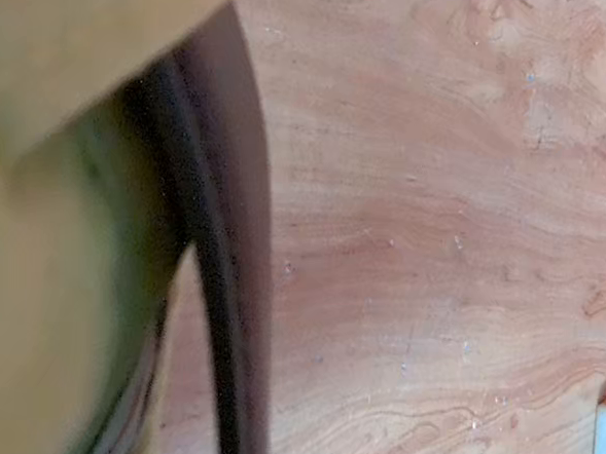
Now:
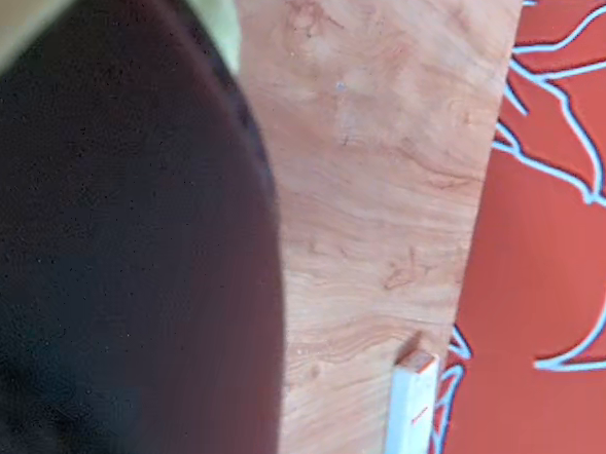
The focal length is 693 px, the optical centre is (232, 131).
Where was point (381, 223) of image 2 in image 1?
[579, 238]
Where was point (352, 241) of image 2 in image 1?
[548, 263]
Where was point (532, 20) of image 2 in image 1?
out of view
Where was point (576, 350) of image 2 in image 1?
out of view
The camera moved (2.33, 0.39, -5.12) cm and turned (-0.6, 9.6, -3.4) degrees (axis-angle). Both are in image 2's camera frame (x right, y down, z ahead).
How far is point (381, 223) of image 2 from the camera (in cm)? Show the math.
Match in image 1: (579, 238)
Lens distortion: small
With the camera's turn undone = (579, 238) rotated by (0.6, -9.6, 3.4) degrees = (437, 240)
Disparity in x = 437 - 381 = 56 px
Pixels from centre = 437 - 232 = 205 px
Depth = (focal length * move right - pixels from centre * move ahead) / disparity = (693 * 2.33 - 205 * (-5.12)) / 56 = (1614.69 - (-1049.6)) / 56 = 2664.29 / 56 = 47.6 cm
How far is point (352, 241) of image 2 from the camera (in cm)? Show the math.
Match in image 1: (548, 263)
Lens distortion: small, but non-square pixels can throw off triangulation
Estimated depth ~ 43.9 cm
